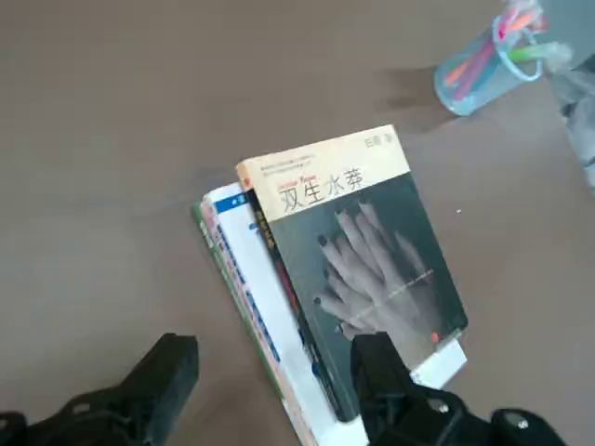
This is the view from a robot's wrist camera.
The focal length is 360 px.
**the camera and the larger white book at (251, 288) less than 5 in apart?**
No.

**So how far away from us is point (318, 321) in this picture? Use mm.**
That's 272 mm.

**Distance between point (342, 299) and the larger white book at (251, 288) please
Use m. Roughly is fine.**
Looks like 0.07 m.

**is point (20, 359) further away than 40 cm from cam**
No.

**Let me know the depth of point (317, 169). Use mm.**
Around 300 mm.

